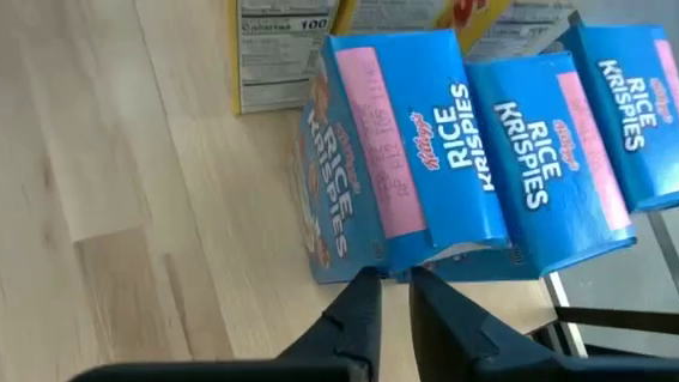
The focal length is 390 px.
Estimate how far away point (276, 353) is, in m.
0.205
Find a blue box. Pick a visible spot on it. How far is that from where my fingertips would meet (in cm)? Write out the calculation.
Where the fingertips would meet: at (400, 282), depth ≈ 10.9 cm
Blue box: at (565, 214), depth ≈ 11.9 cm
Forward = object depth − fingertip depth = 11.9 − 10.9 = 1.0 cm
Right of the fingertips ≈ 5.2 cm
Down from the fingertips ≈ -1.9 cm
Total distance = √(forward² + right² + down²) = √(1.0² + 5.2² + (-1.9)²) = 5.6 cm
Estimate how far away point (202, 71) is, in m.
0.221
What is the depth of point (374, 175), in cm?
10.4
